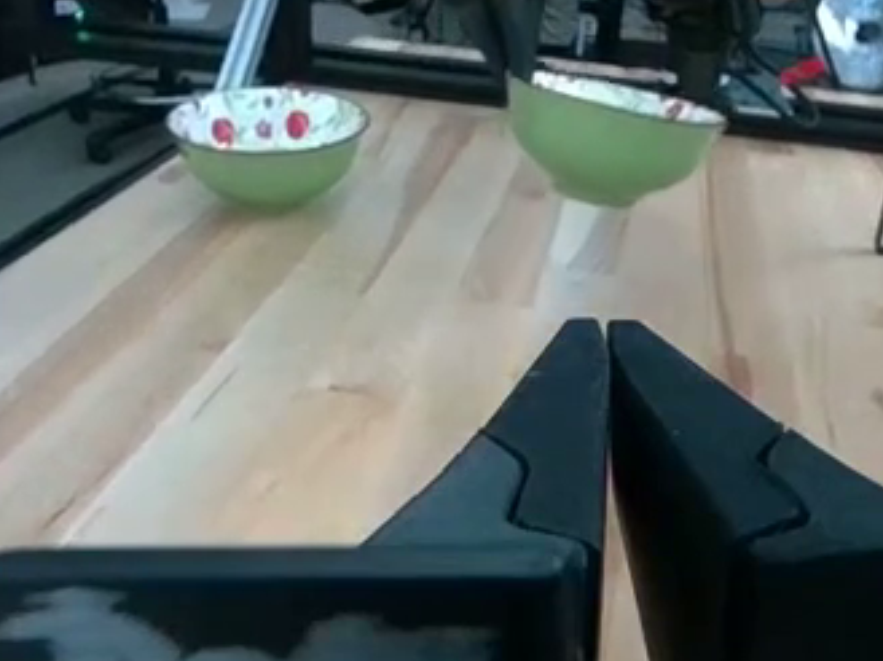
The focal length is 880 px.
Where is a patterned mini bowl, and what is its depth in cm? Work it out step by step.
Location: (242, 165)
Opposite edges: (181, 150), (355, 150)
Span in the image = 355 − 181 = 174 px
Actual span ≈ 9.9 cm
Depth = focal length × actual span / span in the image = 880 × 9.9 / 174 = 50.1 cm
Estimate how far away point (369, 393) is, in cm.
38.4
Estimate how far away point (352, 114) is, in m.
0.566
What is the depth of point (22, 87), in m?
3.027
